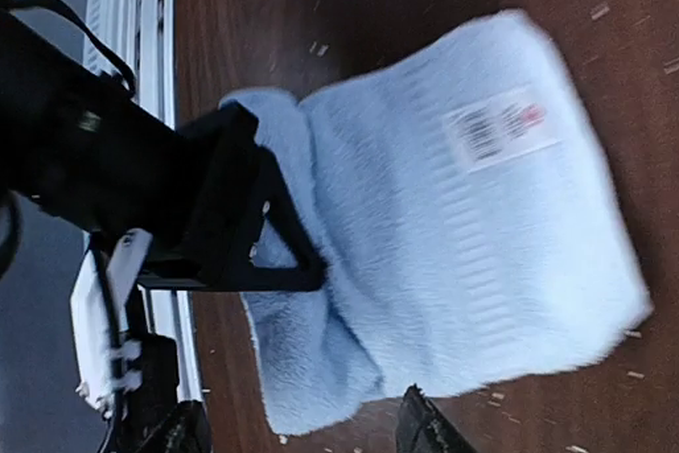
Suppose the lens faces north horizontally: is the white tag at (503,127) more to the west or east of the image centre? east
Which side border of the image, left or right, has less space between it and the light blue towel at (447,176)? right
